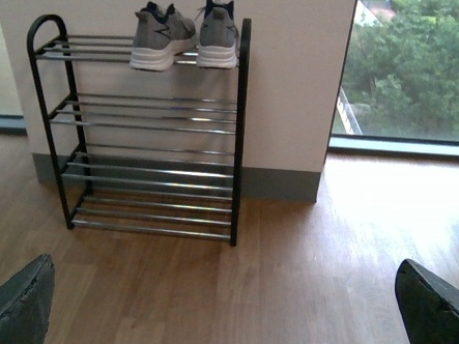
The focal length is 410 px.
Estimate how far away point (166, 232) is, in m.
1.168
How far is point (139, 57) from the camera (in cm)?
85.1
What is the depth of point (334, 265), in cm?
106.0
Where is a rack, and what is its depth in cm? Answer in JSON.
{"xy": [172, 202], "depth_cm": 129.4}
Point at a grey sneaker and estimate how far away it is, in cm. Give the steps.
Position in the image: (165, 32)
Opposite edges: (161, 70), (167, 7)
Span in pixels = √((167 − 161)² + (70 − 7)²) = 63 px
Real span ≈ 12.9 cm
Depth = focal length × real span ÷ span in pixels = 410 × 12.9 ÷ 63 = 84.0 cm
